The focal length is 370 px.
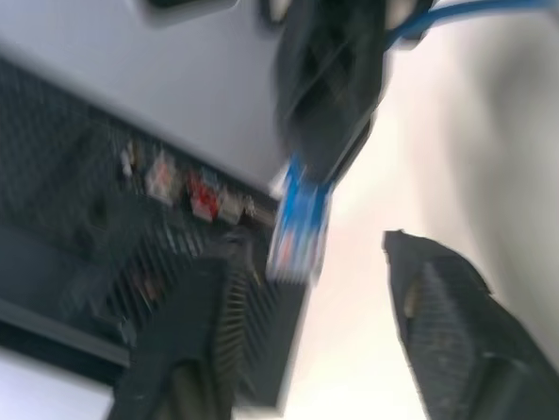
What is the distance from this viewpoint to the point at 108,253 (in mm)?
283

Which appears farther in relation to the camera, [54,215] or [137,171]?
[137,171]

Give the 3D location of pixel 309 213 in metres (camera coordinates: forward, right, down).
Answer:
(0.083, 0.007, 0.001)

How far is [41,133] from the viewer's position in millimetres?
303

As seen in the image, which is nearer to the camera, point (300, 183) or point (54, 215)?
point (300, 183)

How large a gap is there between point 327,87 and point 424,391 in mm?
67

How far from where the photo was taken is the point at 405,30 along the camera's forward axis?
120 mm

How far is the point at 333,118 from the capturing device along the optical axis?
0.083m

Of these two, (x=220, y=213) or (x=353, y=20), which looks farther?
(x=220, y=213)

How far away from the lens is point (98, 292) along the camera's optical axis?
0.881 feet

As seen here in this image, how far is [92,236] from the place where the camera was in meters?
0.283

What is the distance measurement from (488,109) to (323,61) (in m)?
0.186

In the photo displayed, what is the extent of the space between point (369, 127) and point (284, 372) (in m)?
0.258

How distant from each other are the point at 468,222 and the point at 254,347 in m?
0.189

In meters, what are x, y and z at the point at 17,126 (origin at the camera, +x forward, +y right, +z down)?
(0.298, -0.209, -0.067)

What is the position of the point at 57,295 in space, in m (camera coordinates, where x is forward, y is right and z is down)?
(0.257, -0.153, 0.059)

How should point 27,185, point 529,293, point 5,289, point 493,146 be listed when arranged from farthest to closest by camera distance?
point 27,185
point 5,289
point 493,146
point 529,293

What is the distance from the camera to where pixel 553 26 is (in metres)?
0.204

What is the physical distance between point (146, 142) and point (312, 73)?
0.289 m

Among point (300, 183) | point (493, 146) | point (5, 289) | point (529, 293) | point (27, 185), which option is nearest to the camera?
point (300, 183)

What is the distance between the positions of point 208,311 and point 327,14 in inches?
2.88

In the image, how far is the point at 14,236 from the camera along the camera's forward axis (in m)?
0.262

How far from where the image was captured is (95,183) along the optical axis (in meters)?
0.303
